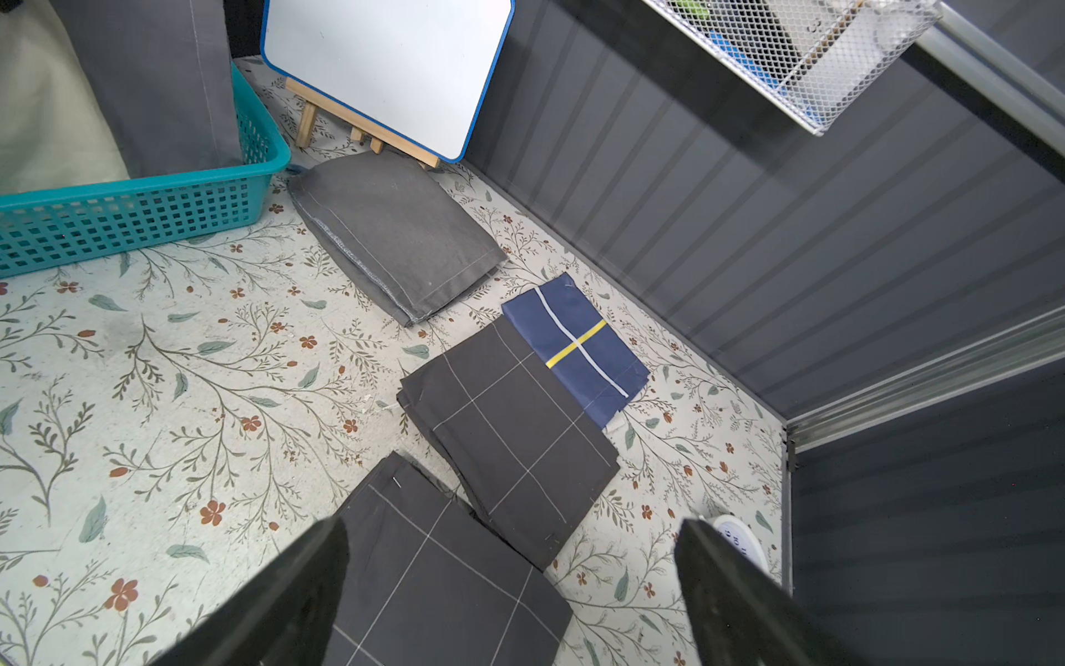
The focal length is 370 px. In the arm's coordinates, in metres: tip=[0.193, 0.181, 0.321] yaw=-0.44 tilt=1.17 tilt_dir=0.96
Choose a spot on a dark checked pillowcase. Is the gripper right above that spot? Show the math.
Dark checked pillowcase: at (530, 456)
Spot straight below the gripper: (386, 613)
Error right in the image ≈ 0.129 m
Error up in the image ≈ 0.139 m
Image right, in the arm's axes = (cos(yaw), sin(yaw)) = (cos(-0.44), sin(-0.44)) = (0.905, -0.426)
Image up, in the arm's axes = (-sin(yaw), cos(yaw)) = (0.426, 0.905)
Move = error right × image right + error up × image up = 0.129 × (0.905, -0.426) + 0.139 × (0.426, 0.905) = (0.176, 0.071) m
Goal = tip + move = (0.193, 0.181) + (0.176, 0.071) = (0.369, 0.252) m
Distance to move = √(0.176² + 0.071²) = 0.190 m
Lined up (within 0.02 m)? 0.190 ≥ 0.02, so no
